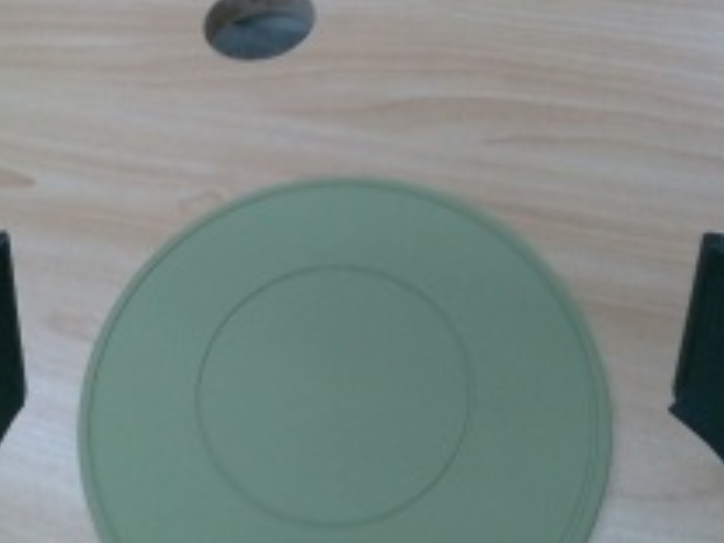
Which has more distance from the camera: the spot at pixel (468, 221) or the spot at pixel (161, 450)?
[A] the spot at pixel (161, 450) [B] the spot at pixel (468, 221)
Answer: B
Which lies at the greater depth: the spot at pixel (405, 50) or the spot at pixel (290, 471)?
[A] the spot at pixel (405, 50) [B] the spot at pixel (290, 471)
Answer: A
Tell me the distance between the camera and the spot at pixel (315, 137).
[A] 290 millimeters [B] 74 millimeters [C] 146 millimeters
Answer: A
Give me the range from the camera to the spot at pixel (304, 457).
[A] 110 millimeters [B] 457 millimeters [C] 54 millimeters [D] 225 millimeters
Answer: D
